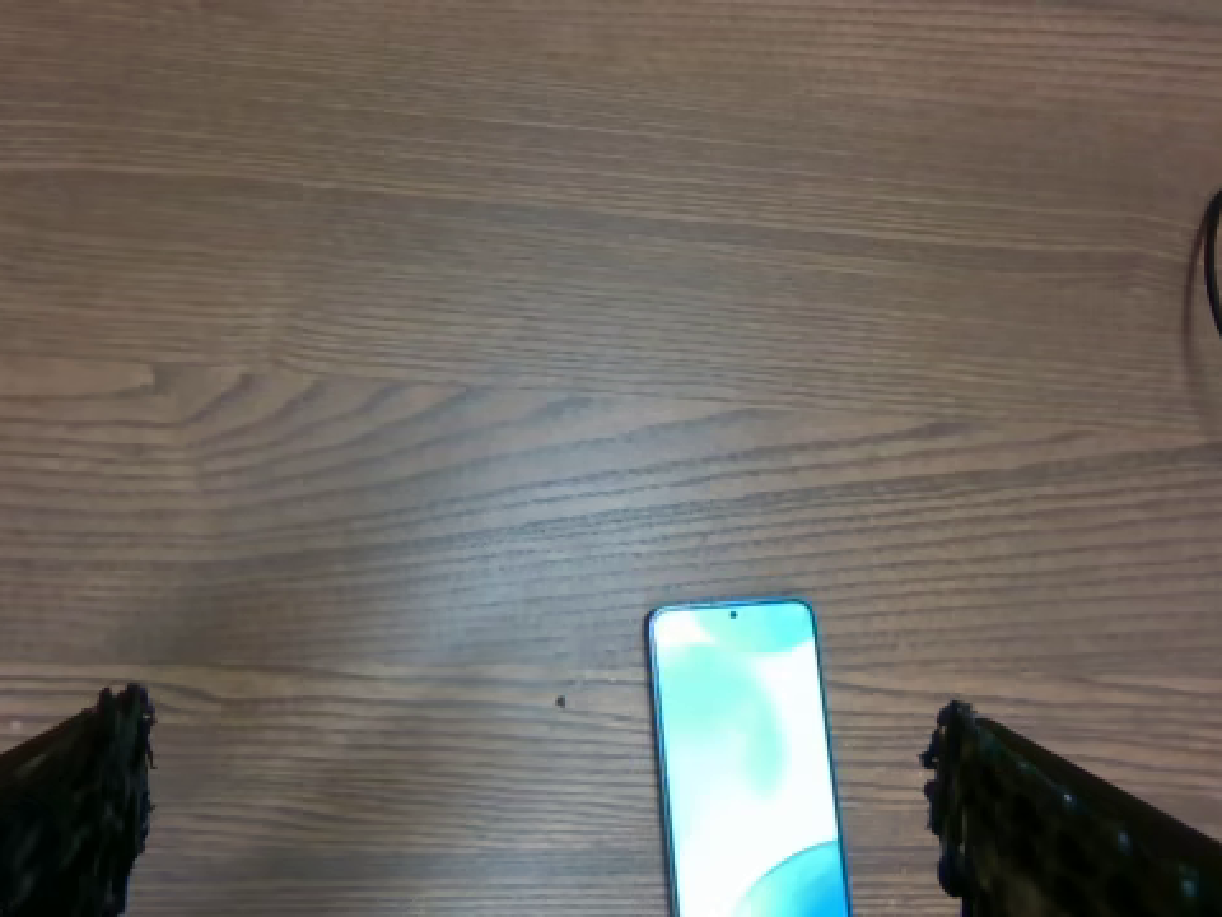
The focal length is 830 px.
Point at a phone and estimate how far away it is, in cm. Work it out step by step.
Pixel: (742, 729)
Edges: (659, 770), (829, 753)
Size in pixels = √((829 - 659)² + (770 - 753)²) = 171 px
Physical size ≈ 7.4 cm
Distance from the camera = focal length × physical size / size in pixels = 830 × 7.4 / 171 = 35.9 cm
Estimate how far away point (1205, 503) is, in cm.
41.5
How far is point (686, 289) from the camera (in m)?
0.393
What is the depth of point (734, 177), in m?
0.410
